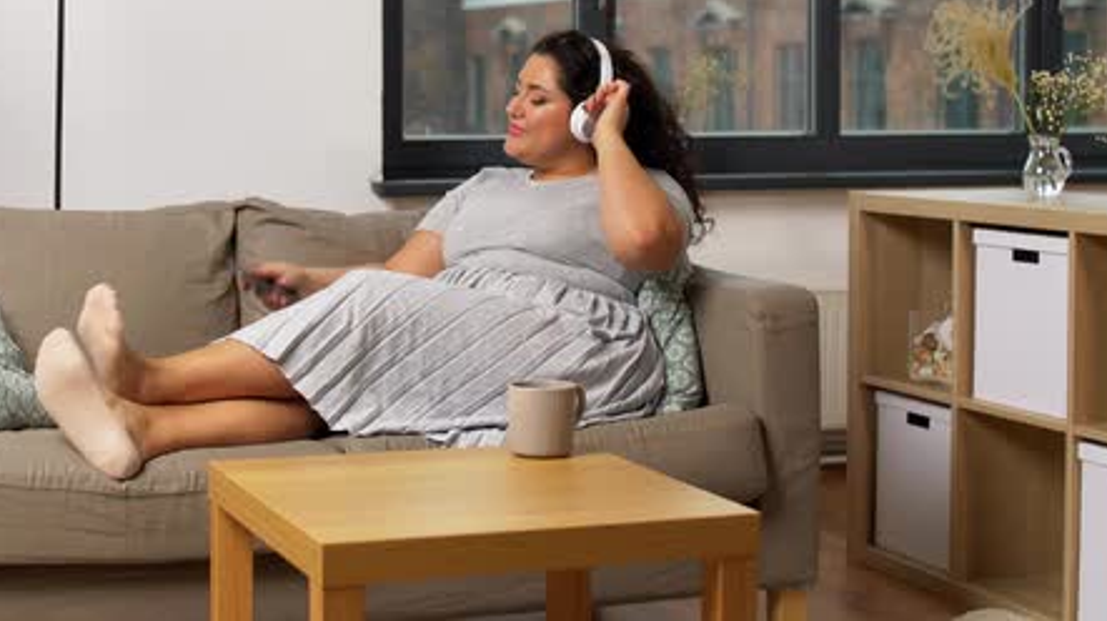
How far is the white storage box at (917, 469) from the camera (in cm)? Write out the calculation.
Edges: (912, 399), (912, 561)
Real size: about 31.3 cm
Size in the image = 561 - 399 = 162 px
Focal length: about 2040 px
Distance from the camera = focal length * real size / size in the image = 2040 * 31.3 / 162 = 394.1 cm
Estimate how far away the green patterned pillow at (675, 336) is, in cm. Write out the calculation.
Edges: (663, 275), (678, 411)
Real size: about 24.1 cm
Size in the image = sqrt((678 - 663)^2 + (411 - 275)^2) = 137 px
Distance from the camera = focal length * real size / size in the image = 2040 * 24.1 / 137 = 358.9 cm
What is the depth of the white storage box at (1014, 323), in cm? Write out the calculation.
Edges: (1020, 231), (1019, 409)
Real size: about 32.1 cm
Size in the image = sqrt((1020 - 1019)^2 + (409 - 231)^2) = 178 px
Distance from the camera = focal length * real size / size in the image = 2040 * 32.1 / 178 = 367.9 cm
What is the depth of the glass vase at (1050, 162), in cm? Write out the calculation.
Edges: (1047, 135), (1047, 199)
Real size: about 12.3 cm
Size in the image = 199 - 135 = 64 px
Distance from the camera = focal length * real size / size in the image = 2040 * 12.3 / 64 = 392.1 cm
